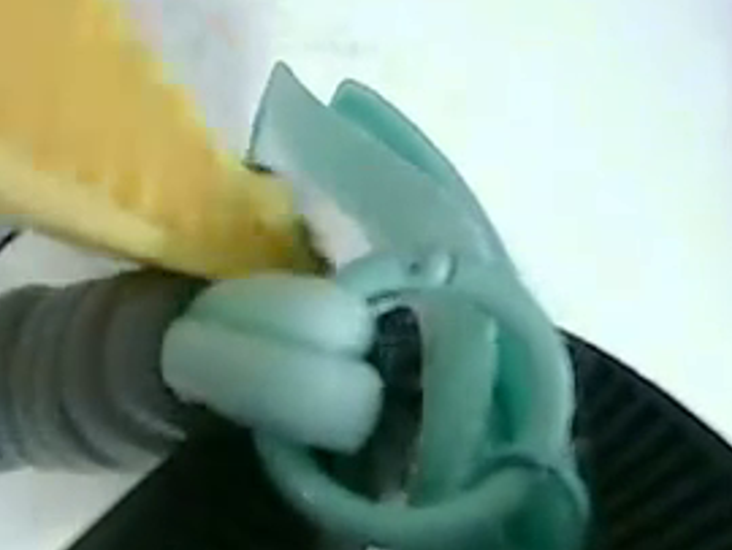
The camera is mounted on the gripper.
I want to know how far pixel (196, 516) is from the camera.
Somewhere near 4.2 inches.
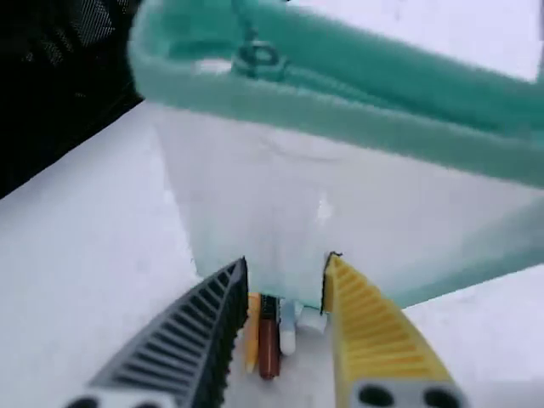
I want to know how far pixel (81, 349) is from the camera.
Somewhere near 11.4 inches.
